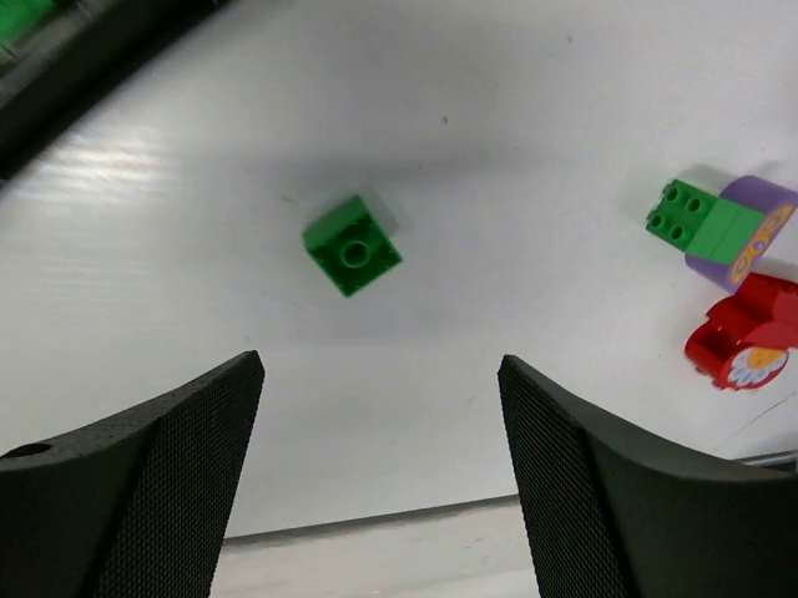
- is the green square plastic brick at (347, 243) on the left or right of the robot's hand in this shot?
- left
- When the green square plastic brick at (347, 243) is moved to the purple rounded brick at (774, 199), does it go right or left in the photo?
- right
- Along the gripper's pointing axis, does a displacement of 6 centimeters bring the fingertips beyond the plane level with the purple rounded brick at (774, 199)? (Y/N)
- N
